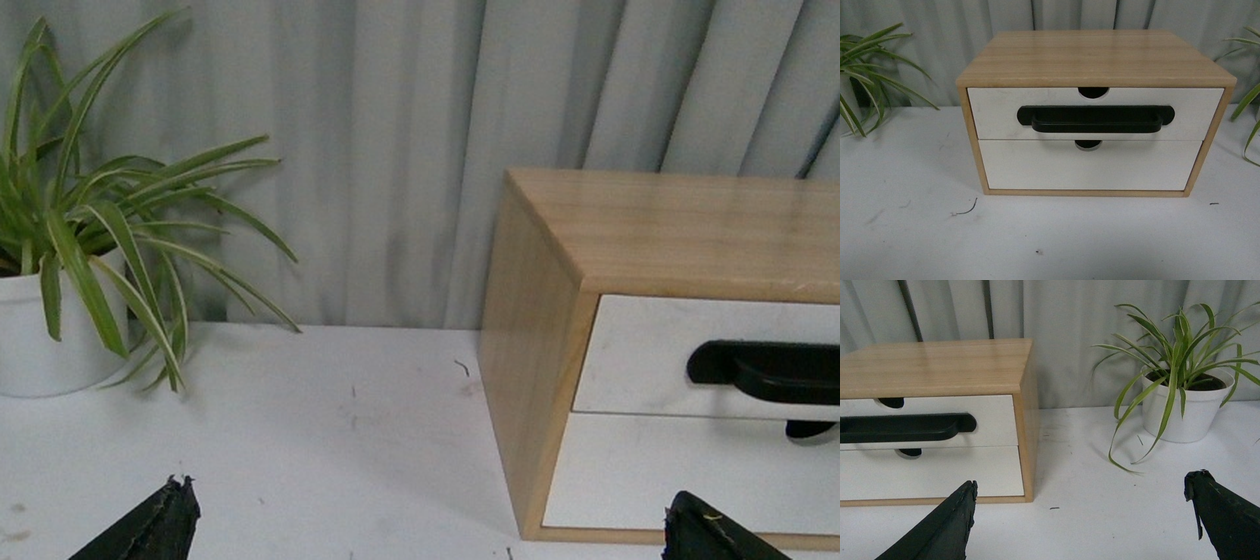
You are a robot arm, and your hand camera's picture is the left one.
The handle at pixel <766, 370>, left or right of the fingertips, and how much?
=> right by 21.6 centimetres
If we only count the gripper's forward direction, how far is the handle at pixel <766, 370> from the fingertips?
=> about 20.4 centimetres
